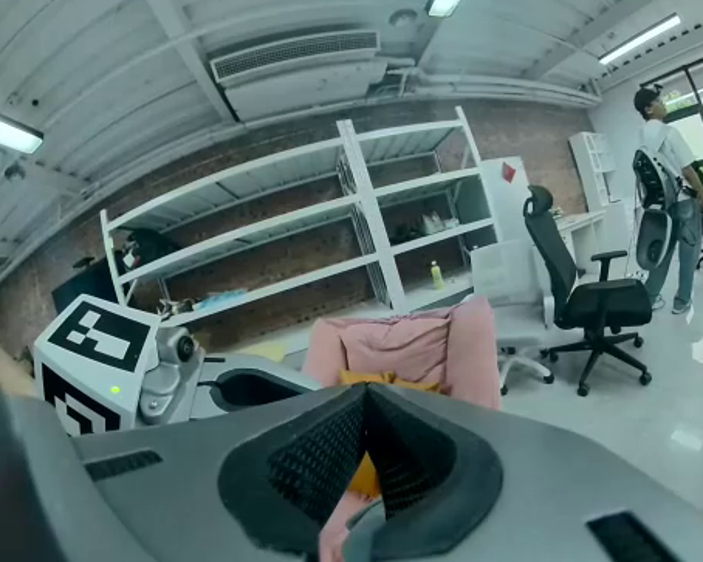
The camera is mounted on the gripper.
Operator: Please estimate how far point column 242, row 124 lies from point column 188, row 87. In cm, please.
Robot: Approximately 60.6 centimeters.
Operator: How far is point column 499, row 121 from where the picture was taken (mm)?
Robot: 2276 millimeters.
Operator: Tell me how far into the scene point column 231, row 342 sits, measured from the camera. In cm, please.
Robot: 213.1 centimeters from the camera.
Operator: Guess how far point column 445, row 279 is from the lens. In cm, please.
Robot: About 196.9 centimeters from the camera.
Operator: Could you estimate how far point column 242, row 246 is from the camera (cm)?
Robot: 199.3 centimeters or so.
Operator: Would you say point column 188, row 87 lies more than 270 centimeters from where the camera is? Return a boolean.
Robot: false
